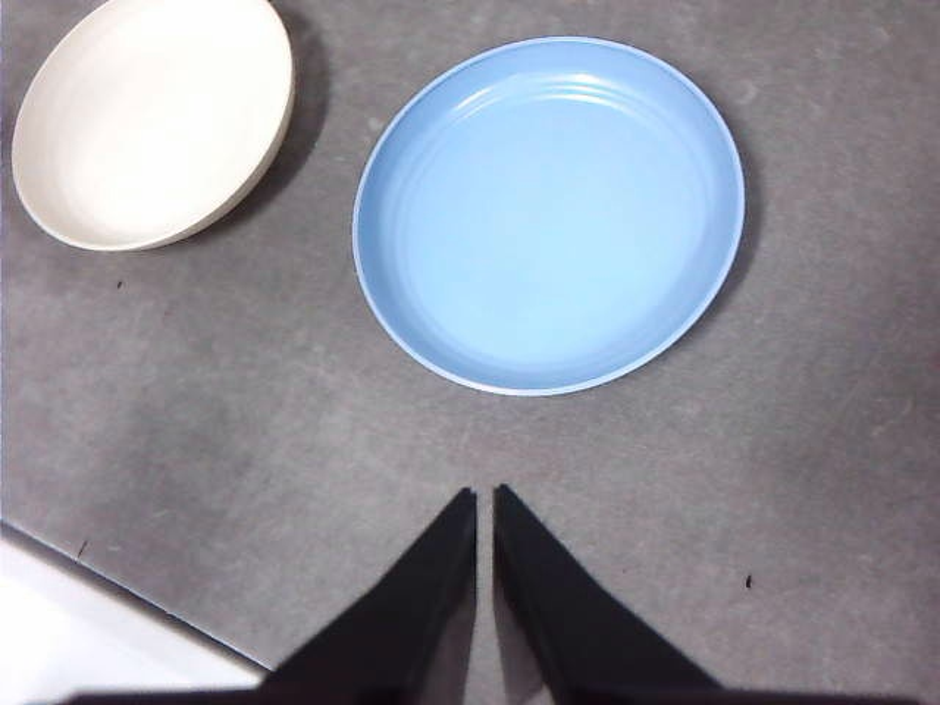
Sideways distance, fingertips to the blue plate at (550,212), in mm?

37 millimetres to the right

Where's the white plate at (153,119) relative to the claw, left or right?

Left

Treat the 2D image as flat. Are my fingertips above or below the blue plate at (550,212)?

Below

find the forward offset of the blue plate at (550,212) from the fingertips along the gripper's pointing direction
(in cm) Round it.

26 centimetres

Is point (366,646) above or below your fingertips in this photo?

Below

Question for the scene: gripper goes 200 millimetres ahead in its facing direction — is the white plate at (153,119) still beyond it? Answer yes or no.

Yes

